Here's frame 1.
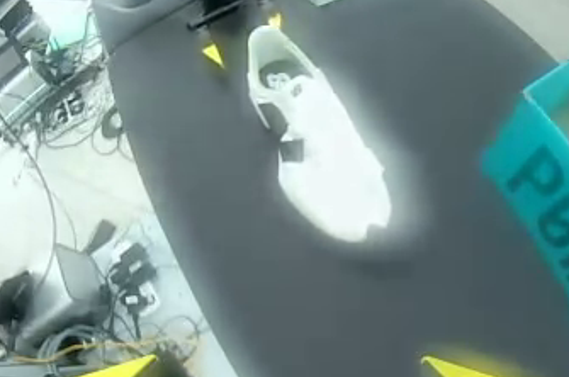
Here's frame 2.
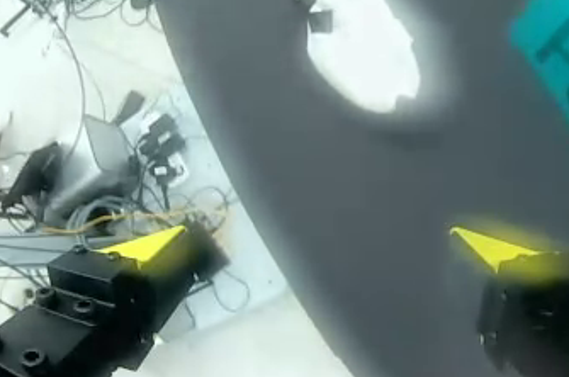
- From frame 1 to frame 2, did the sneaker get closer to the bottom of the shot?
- no
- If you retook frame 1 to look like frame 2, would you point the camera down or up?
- down
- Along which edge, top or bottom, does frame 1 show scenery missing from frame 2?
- top
